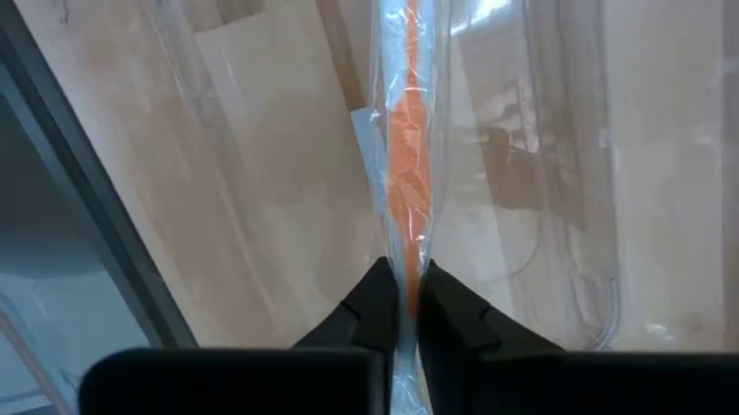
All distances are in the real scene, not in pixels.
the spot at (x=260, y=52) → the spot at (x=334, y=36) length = 26 mm.
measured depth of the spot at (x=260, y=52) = 131 mm.
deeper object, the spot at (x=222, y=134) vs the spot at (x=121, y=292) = The spot at (x=121, y=292).
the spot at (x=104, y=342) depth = 171 mm.
